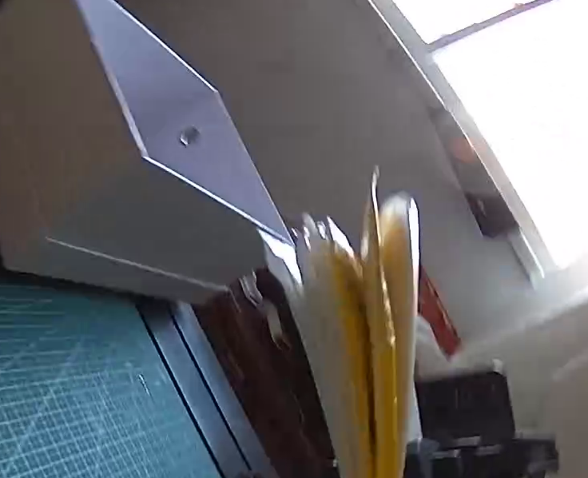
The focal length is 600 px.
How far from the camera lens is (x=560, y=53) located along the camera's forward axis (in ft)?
4.03

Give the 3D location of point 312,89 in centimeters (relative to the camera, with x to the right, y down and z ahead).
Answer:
(3.8, -34.0, 131.9)

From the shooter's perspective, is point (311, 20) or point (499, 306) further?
point (311, 20)

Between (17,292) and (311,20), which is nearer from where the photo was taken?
(17,292)

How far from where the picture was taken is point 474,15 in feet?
4.28

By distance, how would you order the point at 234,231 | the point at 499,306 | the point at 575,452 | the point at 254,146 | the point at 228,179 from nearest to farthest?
the point at 234,231, the point at 228,179, the point at 575,452, the point at 499,306, the point at 254,146

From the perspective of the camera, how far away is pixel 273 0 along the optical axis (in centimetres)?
138.7

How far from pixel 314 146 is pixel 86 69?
0.95m

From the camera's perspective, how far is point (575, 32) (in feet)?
4.03

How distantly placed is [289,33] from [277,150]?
0.984 feet

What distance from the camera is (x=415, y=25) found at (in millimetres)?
1335

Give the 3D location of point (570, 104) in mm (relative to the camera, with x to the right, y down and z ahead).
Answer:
(587, -330, 1201)

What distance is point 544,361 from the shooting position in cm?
82.4

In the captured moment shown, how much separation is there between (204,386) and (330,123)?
0.86m

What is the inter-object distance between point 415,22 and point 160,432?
3.910 ft

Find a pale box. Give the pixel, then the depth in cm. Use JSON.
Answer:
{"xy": [77, 166], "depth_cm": 34.4}

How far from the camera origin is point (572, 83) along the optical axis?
3.961 ft

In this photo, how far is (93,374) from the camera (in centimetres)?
39.2
